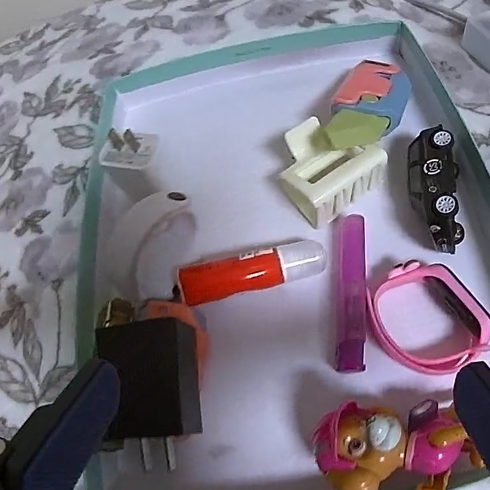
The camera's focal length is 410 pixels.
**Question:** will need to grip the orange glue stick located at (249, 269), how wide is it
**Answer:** around 2.0 cm

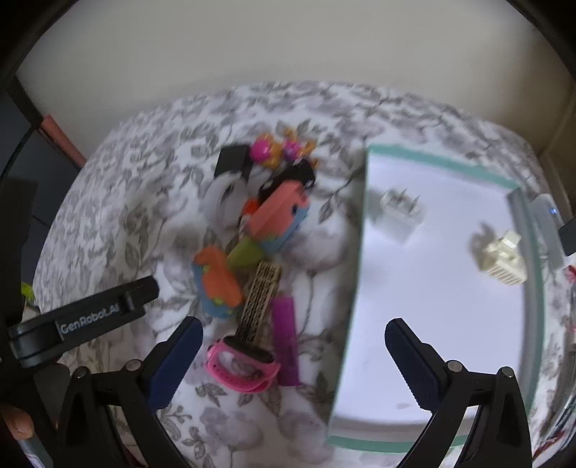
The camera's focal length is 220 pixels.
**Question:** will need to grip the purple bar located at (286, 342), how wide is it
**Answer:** around 2.2 cm

